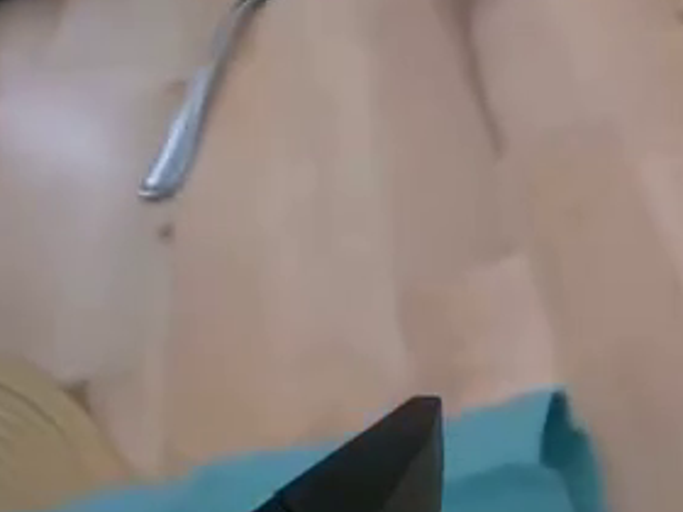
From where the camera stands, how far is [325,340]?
266 mm

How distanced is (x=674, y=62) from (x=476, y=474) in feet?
0.55

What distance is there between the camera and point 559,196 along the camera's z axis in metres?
0.26

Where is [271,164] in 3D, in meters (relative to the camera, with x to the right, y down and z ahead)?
(-0.026, -0.037, 0.335)

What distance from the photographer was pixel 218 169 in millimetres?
351

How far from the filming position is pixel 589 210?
9.69 inches

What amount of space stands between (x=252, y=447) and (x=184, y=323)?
6.7 cm

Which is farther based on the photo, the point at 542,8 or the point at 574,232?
the point at 542,8

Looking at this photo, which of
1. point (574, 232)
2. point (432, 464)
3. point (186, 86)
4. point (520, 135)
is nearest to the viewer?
point (432, 464)

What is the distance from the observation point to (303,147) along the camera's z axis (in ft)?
1.09

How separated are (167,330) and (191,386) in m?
0.03

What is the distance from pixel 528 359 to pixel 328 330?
0.238 ft

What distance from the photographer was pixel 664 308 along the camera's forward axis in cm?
21.3

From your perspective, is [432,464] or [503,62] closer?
[432,464]

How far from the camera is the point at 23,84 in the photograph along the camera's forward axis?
48.0 centimetres

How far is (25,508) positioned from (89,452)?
0.086 feet

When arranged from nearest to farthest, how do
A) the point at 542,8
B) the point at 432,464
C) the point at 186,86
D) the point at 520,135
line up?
the point at 432,464 < the point at 520,135 < the point at 542,8 < the point at 186,86

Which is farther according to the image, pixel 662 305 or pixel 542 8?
pixel 542 8

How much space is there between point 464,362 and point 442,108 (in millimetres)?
115

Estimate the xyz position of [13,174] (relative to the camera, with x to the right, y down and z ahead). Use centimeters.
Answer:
(-15.5, -3.9, 42.5)

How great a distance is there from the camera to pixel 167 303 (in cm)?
31.5

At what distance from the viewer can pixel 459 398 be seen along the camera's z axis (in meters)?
0.23

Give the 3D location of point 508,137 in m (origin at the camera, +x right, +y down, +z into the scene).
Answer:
(0.061, -0.043, 0.282)
